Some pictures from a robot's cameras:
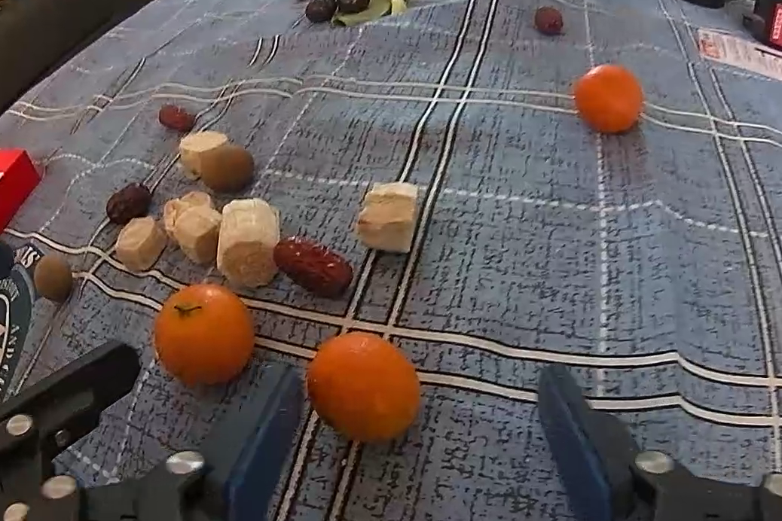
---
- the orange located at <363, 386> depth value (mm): 115
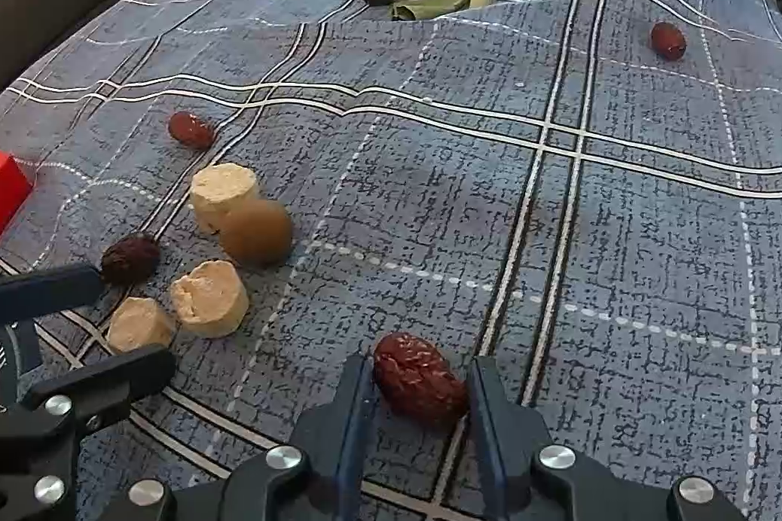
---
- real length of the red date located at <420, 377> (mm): 30
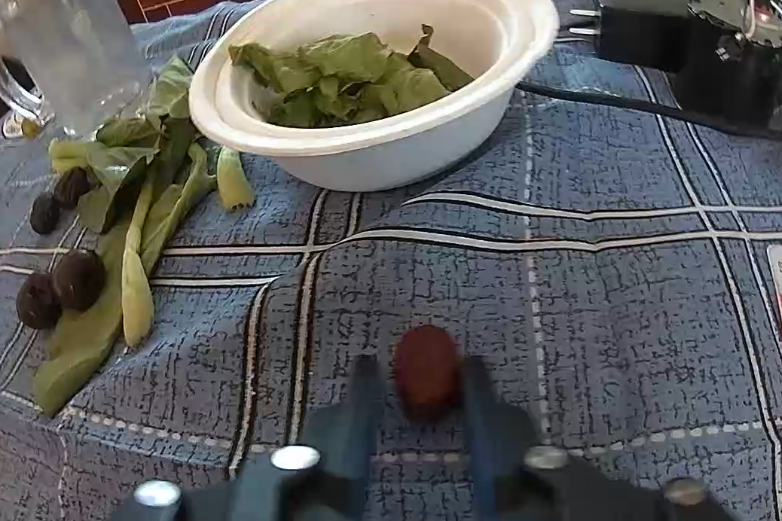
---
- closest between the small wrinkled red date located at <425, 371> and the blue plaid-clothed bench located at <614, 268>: small wrinkled red date
